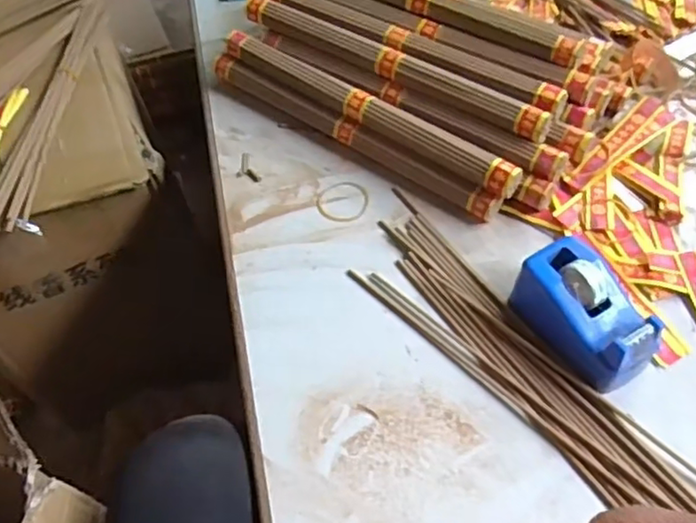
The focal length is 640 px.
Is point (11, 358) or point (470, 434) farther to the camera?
point (11, 358)

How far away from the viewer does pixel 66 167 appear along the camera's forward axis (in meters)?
0.63

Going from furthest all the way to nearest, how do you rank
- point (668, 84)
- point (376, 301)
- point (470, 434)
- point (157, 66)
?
point (157, 66) → point (668, 84) → point (376, 301) → point (470, 434)

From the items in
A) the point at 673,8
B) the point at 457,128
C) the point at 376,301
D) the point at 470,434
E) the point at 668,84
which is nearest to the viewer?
the point at 470,434

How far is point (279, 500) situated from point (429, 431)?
0.356 ft

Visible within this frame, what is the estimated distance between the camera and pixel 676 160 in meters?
0.56

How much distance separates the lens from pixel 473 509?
39.9 centimetres

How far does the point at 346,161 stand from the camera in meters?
0.58

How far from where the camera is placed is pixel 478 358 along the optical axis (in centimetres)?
46.0

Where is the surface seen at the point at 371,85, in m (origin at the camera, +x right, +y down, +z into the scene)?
(0.021, -0.160, 0.579)

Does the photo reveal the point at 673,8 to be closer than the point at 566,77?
No

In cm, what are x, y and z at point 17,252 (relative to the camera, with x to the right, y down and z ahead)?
(-32.5, -0.9, 63.0)

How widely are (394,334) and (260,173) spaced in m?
0.20

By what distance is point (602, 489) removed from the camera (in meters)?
0.40

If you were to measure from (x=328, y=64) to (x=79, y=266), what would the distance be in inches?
13.45

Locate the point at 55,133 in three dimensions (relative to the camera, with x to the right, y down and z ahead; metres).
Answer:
(-0.303, -0.133, 0.662)

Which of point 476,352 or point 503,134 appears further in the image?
point 503,134

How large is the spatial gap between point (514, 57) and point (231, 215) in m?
0.28

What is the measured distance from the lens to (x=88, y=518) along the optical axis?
468 millimetres

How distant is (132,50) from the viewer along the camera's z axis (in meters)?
1.37

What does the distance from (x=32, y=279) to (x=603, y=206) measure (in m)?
0.56

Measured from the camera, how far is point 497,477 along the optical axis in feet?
1.34

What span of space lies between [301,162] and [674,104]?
36.1 centimetres
